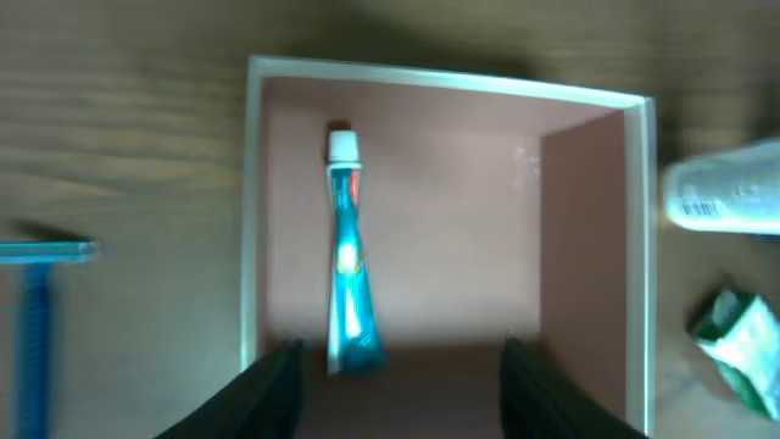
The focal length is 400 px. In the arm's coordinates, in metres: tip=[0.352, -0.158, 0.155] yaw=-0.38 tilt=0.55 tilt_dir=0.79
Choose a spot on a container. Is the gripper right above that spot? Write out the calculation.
Container: at (451, 79)
Where the gripper would land: (328, 283)
Gap right in the image ~ 0.045 m
Gap up in the image ~ 0.102 m
Image right, in the arm's axes = (cos(yaw), sin(yaw)) = (cos(-0.38), sin(-0.38)) = (0.929, -0.371)
Image up, in the arm's axes = (-sin(yaw), cos(yaw)) = (0.371, 0.929)
Move = gap right * image right + gap up * image up = 0.045 * (0.929, -0.371) + 0.102 * (0.371, 0.929) = (0.080, 0.078) m
Goal = tip + move = (0.352, -0.158) + (0.080, 0.078) = (0.432, -0.080) m
Distance to move = sqrt(0.080**2 + 0.078**2) = 0.112 m
Lined up (within 0.02 m)? 0.112 >= 0.02, so no
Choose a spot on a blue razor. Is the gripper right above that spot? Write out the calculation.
Blue razor: at (35, 304)
Where the gripper would land: (328, 283)
Gap right in the image ~ -0.163 m
Gap up in the image ~ -0.010 m
Image right, in the arm's axes = (cos(yaw), sin(yaw)) = (cos(-0.38), sin(-0.38)) = (0.929, -0.371)
Image up, in the arm's axes = (-sin(yaw), cos(yaw)) = (0.371, 0.929)
Move = gap right * image right + gap up * image up = -0.163 * (0.929, -0.371) + (-0.010) * (0.371, 0.929) = (-0.155, 0.051) m
Goal = tip + move = (0.352, -0.158) + (-0.155, 0.051) = (0.197, -0.107) m
Distance to move = sqrt((-0.155)**2 + 0.051**2) = 0.163 m
Lined up (within 0.02 m)? 0.163 >= 0.02, so no
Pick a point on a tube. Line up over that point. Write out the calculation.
Tube: at (345, 281)
Where the gripper would land: (328, 283)
Gap right in the image ~ 0.010 m
Gap up in the image ~ 0.003 m
Image right, in the arm's axes = (cos(yaw), sin(yaw)) = (cos(-0.38), sin(-0.38)) = (0.929, -0.371)
Image up, in the arm's axes = (-sin(yaw), cos(yaw)) = (0.371, 0.929)
Move = gap right * image right + gap up * image up = 0.010 * (0.929, -0.371) + 0.003 * (0.371, 0.929) = (0.010, -0.001) m
Goal = tip + move = (0.352, -0.158) + (0.010, -0.001) = (0.362, -0.159) m
Distance to move = sqrt(0.010**2 + (-0.001)**2) = 0.010 m
Lined up to begin with (within 0.02 m)? 0.010 < 0.02, so yes
